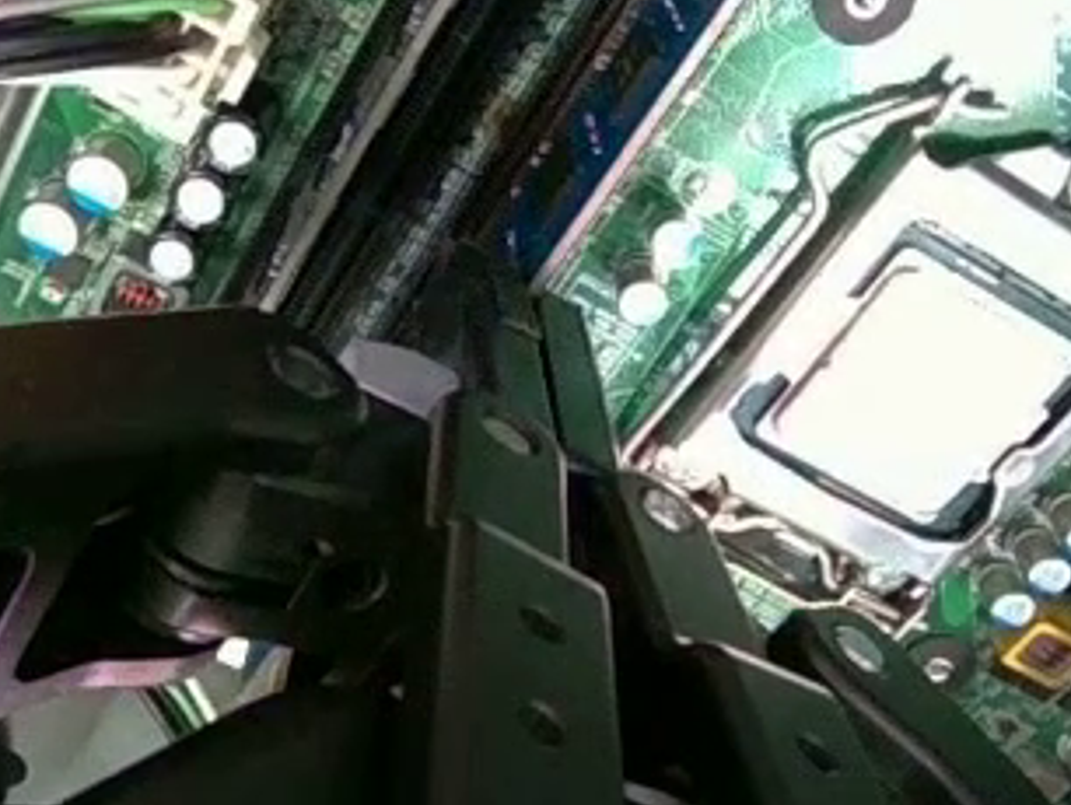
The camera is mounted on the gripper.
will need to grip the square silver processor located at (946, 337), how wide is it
0.056 meters
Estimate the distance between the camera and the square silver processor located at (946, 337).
About 0.181 meters.
